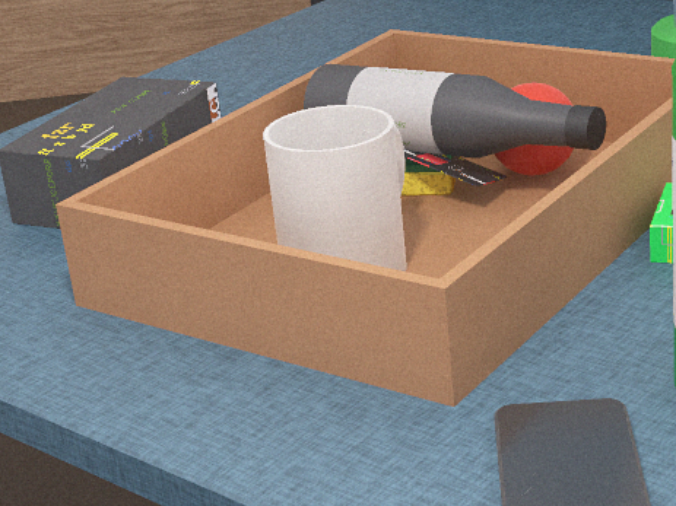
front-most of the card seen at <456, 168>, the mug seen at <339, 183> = mug
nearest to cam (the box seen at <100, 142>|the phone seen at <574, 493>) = phone
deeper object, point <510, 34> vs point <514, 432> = point <510, 34>
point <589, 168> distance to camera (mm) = 918
